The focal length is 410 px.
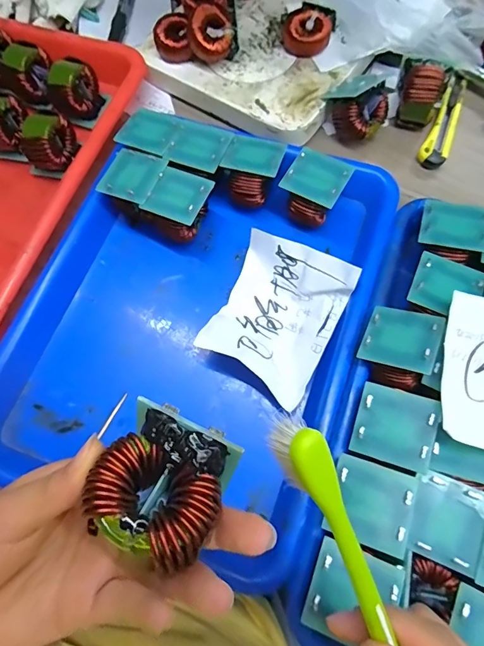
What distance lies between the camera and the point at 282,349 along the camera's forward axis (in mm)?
310

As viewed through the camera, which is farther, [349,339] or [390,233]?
[390,233]

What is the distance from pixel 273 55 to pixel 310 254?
0.23m

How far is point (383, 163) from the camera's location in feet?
1.31

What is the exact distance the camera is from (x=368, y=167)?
0.35m

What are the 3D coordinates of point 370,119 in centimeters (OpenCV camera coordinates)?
(11.9, -18.8, 37.5)

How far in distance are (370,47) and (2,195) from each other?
0.37 m

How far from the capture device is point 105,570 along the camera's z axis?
16.6cm

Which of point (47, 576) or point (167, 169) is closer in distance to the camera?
point (47, 576)

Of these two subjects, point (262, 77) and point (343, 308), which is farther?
point (262, 77)

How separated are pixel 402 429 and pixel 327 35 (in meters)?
0.37

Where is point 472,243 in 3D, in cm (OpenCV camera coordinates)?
(16.6, -5.8, 29.3)

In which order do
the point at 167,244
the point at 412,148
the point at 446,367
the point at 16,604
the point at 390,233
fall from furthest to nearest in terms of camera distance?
the point at 412,148
the point at 167,244
the point at 390,233
the point at 446,367
the point at 16,604

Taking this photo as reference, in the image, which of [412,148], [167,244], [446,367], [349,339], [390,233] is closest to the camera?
[446,367]

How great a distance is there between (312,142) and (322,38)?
0.311 feet

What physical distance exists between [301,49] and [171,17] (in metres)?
0.13

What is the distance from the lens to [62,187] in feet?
1.14

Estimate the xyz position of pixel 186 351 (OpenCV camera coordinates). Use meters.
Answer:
(-0.045, 0.023, 0.328)

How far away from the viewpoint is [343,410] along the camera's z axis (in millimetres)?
277

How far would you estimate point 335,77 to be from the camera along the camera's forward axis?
390 millimetres

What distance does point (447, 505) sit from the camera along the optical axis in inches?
9.36

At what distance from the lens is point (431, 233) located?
298 millimetres
